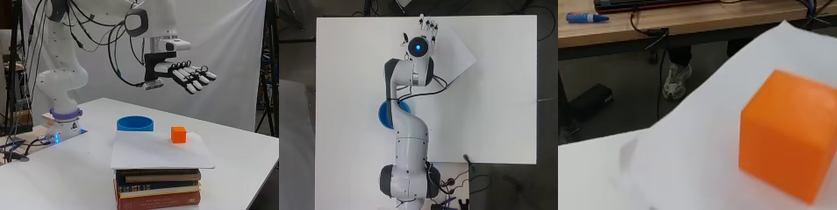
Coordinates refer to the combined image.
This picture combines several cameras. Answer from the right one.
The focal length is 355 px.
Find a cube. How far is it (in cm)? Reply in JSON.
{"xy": [792, 134], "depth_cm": 15.2}
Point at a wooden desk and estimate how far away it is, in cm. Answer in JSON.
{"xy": [625, 27], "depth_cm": 92.2}
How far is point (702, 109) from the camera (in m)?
0.22
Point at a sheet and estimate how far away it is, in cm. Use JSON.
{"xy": [698, 151], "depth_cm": 19.6}
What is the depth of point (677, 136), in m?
0.20
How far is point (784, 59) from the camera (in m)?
0.27
